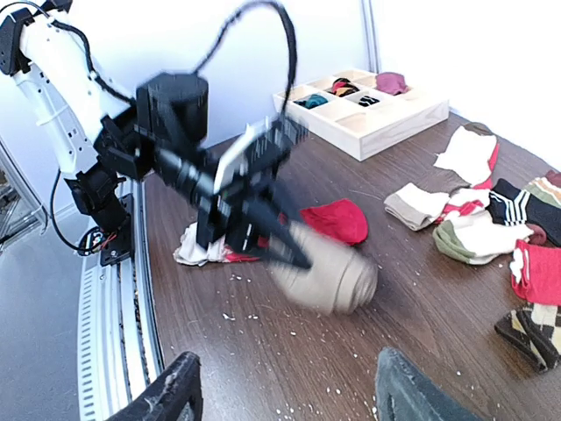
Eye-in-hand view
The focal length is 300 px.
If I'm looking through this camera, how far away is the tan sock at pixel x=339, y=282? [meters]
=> Approximately 0.235 meters.
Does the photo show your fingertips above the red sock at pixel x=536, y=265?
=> No.
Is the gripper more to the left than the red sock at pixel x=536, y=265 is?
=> yes
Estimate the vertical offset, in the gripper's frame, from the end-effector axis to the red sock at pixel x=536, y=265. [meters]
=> It's 0.082 meters down in the gripper's frame.
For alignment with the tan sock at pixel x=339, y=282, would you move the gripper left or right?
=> Easy: right.
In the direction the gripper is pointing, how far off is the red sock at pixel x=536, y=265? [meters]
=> Roughly 0.154 meters.
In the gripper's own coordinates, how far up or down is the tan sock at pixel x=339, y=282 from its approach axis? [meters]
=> The gripper should go 0.062 meters down.
